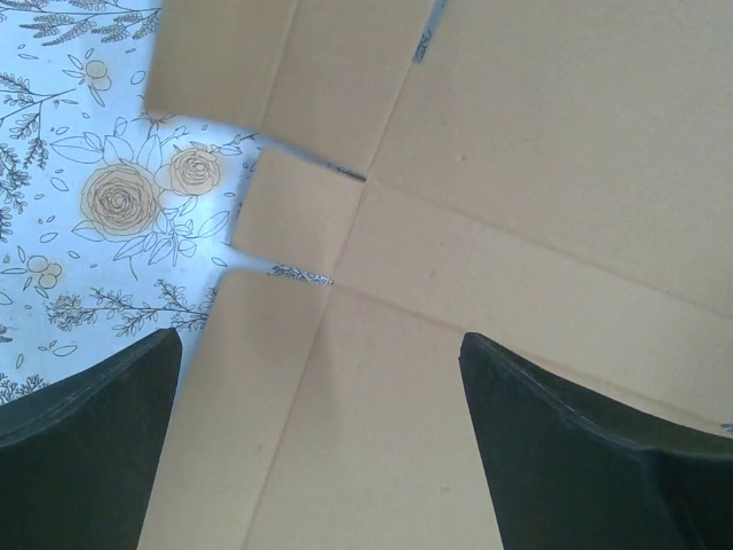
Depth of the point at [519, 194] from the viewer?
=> 30.3cm
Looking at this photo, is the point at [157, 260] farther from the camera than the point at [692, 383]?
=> no
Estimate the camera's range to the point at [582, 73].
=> 30.5cm
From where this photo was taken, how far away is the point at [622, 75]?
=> 30.9cm
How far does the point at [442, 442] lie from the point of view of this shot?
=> 27.9cm
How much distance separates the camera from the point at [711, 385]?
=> 32.7cm
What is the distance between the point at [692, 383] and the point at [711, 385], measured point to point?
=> 1.4cm
